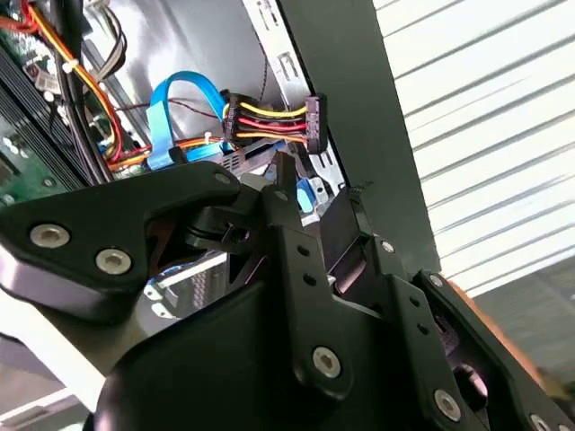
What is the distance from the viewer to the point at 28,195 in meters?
0.322

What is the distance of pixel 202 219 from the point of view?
0.326ft

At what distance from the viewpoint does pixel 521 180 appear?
1.347 ft

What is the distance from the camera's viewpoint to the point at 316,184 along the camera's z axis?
0.197m

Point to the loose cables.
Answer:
(270,120)

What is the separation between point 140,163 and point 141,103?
7.7 centimetres

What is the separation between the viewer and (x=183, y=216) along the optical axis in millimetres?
96

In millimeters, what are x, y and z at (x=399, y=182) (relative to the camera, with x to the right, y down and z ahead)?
(59, -16, 187)

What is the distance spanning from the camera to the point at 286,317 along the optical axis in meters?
0.071

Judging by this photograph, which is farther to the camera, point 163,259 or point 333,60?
point 333,60

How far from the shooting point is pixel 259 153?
23.1 cm

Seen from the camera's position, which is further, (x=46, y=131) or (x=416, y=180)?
(x=46, y=131)

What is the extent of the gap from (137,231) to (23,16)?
10.07 inches

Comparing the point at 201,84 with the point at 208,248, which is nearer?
the point at 208,248

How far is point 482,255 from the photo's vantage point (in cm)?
45.8

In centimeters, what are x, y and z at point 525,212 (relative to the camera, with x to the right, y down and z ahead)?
(29.3, -0.1, 43.3)

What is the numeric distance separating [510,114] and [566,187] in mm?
136

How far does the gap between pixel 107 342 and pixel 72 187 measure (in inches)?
12.01
